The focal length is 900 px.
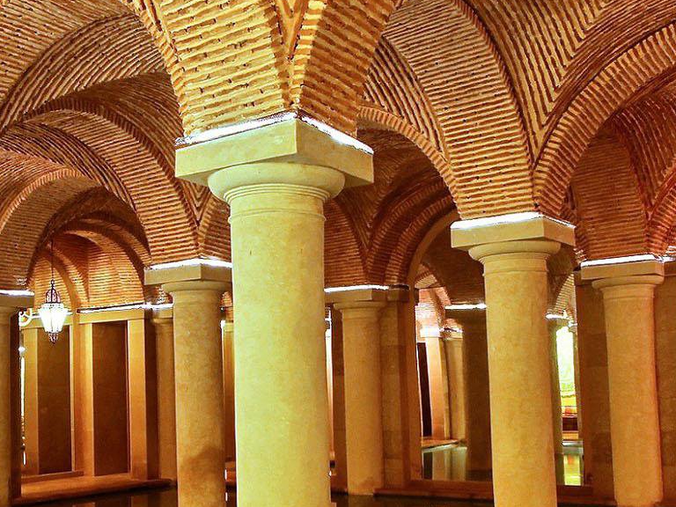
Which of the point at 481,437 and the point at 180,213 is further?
the point at 481,437

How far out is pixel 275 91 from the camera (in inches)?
207

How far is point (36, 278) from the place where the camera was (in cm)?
1928

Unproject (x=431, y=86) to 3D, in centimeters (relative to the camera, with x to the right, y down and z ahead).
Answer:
(87, -159, 903)

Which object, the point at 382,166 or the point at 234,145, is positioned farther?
the point at 382,166

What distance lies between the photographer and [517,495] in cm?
827

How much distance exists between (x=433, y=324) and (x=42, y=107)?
55.9ft

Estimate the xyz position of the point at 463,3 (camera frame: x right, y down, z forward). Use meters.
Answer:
(1.08, -2.18, 8.36)

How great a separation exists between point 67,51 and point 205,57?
12.3 ft

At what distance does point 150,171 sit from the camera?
11.9 metres

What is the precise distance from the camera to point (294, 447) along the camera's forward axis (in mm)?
4937

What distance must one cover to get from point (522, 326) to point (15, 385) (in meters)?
9.50

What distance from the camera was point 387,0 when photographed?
5.88 meters

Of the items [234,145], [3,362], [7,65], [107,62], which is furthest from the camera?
[3,362]

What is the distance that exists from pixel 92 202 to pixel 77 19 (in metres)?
8.27

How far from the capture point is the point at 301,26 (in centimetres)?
538

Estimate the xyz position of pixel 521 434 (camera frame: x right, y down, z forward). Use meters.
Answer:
(1.64, 1.65, 8.26)

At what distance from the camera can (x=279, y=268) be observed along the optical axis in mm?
5088

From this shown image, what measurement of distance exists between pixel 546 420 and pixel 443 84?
10.9 ft

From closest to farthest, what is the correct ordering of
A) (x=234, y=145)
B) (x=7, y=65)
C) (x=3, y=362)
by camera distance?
1. (x=234, y=145)
2. (x=7, y=65)
3. (x=3, y=362)

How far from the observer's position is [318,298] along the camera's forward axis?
5263 mm

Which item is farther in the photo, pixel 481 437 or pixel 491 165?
pixel 481 437

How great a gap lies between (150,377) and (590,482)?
838 cm
